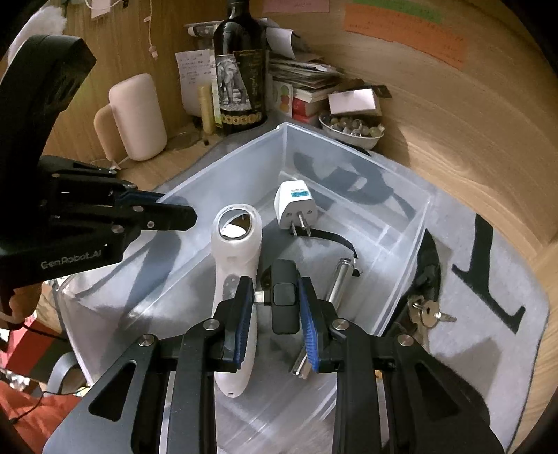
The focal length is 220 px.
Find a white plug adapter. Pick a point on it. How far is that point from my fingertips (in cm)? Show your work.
Where the fingertips would meet: at (274, 290), depth ≈ 12.9 cm
White plug adapter: at (296, 206), depth ≈ 18.7 cm
Forward = object depth - fingertip depth = 18.7 - 12.9 = 5.8 cm
Right of the fingertips ≈ 2.0 cm
Down from the fingertips ≈ -5.8 cm
Straight-line distance = √(forward² + right² + down²) = √(5.8² + 2.0² + (-5.8)²) = 8.4 cm
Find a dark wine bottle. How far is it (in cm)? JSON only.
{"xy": [241, 70], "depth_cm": 22.1}
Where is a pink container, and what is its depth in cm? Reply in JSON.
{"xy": [140, 115], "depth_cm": 26.1}
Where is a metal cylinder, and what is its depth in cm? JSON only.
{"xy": [340, 283], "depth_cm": 16.3}
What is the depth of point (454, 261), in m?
0.187
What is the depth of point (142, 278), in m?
0.179
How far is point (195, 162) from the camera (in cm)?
28.7
